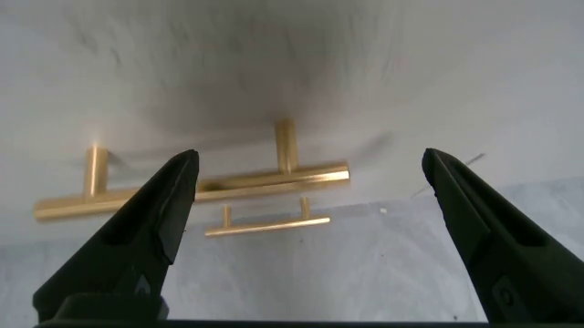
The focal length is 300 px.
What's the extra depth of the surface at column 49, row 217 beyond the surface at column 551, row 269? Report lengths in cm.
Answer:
About 9.2 cm
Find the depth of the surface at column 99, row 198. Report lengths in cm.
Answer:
About 15.9 cm
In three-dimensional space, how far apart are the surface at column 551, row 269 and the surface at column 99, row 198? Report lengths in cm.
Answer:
About 18.5 cm
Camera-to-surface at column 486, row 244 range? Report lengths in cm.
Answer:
About 8.2 cm
